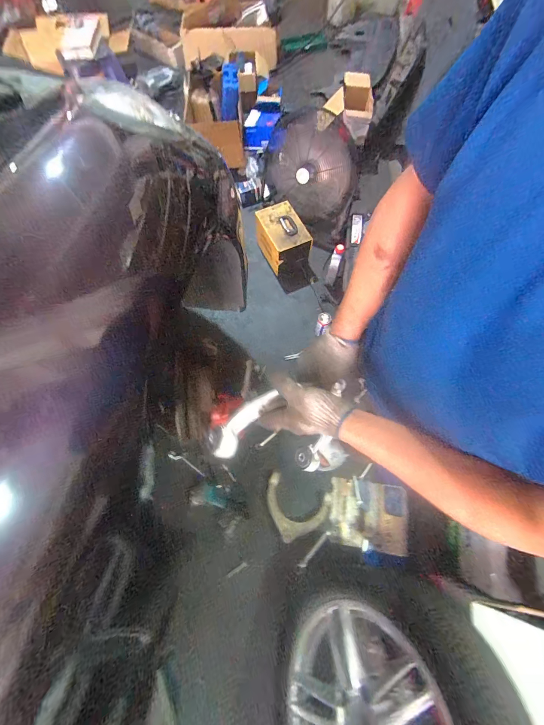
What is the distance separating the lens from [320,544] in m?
1.300

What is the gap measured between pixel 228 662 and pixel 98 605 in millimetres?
480

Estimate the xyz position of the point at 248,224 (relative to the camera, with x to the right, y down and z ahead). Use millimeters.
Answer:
(-147, -886, 1918)

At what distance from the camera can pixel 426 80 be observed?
182.4 cm

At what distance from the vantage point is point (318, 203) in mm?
1897

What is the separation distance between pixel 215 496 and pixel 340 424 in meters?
1.073

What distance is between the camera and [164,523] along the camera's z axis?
122.5 centimetres

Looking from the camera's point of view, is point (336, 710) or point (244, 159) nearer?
point (336, 710)

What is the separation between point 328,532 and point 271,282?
1.352 m

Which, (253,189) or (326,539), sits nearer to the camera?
(326,539)

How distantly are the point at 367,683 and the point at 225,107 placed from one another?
2.831m

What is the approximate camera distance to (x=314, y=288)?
5.744 ft

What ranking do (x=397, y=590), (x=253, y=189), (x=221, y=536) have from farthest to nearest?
(x=253, y=189) > (x=221, y=536) > (x=397, y=590)

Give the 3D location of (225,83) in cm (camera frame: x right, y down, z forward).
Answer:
(-30.4, -182.0, 196.4)

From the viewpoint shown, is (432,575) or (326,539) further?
(326,539)

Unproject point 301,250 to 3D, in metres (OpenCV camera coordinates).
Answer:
(0.177, -0.659, 1.765)

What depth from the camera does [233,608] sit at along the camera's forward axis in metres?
1.113

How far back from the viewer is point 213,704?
0.894 metres

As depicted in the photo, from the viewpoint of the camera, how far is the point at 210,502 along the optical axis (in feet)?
4.258

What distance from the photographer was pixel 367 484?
139.8 centimetres

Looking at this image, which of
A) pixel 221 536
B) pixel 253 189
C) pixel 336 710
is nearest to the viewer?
pixel 336 710

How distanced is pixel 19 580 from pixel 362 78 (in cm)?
306.6

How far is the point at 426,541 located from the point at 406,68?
2.667 meters
